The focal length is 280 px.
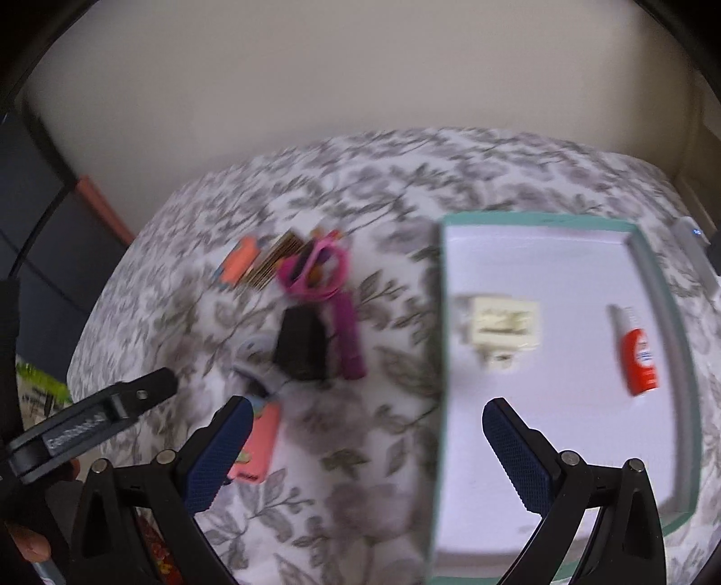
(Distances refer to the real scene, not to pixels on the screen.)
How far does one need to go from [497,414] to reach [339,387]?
0.14 metres

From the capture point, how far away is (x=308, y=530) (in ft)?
0.52

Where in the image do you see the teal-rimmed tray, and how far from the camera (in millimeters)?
[532, 223], 218 millimeters

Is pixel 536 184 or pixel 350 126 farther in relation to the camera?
pixel 350 126

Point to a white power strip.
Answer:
[696, 248]

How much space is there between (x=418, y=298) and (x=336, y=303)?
7.2 cm

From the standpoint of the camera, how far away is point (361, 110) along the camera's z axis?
0.41 metres

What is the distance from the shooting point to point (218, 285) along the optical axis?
32.5cm

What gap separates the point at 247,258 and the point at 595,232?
391 millimetres

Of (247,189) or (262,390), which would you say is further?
(247,189)

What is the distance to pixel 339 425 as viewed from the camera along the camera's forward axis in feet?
0.65

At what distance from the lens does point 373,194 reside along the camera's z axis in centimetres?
32.8

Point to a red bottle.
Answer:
(638, 356)

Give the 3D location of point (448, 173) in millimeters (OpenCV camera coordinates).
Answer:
(108, -189, 316)

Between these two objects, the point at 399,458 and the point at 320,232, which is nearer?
the point at 399,458

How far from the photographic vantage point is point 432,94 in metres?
0.35

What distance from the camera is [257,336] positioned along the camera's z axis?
263 mm

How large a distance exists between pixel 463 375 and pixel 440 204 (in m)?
0.20

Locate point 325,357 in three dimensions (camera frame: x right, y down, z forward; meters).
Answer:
(-0.033, 0.033, 0.225)

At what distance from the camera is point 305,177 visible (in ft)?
1.34
